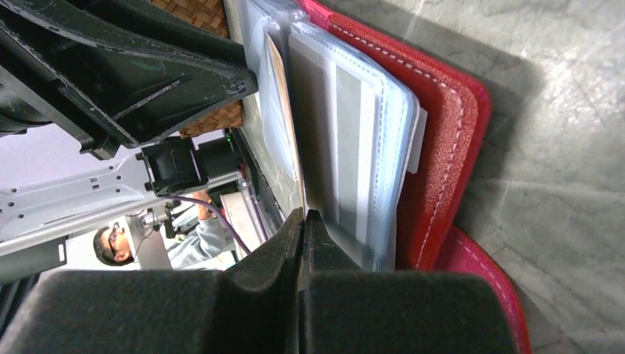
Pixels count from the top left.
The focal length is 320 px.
How far off is the spot at pixel (310, 250) from whoever took this picture in cm? Just the number.
Answer: 9.3
What is the depth value of the spot at pixel (462, 172) in cm? Just the number.
Answer: 6.9
How much distance separates the camera from the spot at pixel (388, 177) in cm? Just the number.
Answer: 8.3
what is distance of the spot at pixel (489, 189) to the camera
(in cm) Just the number.
Answer: 7.2
The spot at pixel (234, 148) closer than 28 centimetres to the lens?
Answer: No.
I need the actual distance from the spot at pixel (462, 172) to the spot at pixel (388, 177), not the on-screen one. (in cm) Just the number.
Answer: 1.9
